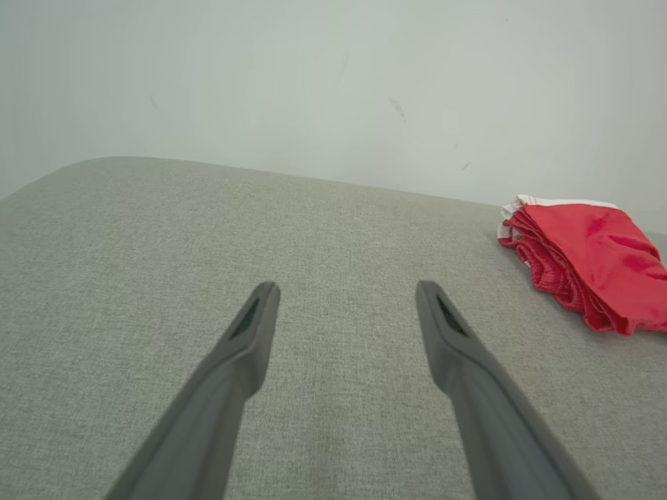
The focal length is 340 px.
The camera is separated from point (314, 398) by 0.183 m.
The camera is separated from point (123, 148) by 0.619 m.
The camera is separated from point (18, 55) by 0.535 m.
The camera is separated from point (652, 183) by 0.665 m.
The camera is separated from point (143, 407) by 0.169 m.
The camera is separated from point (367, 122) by 0.591 m.
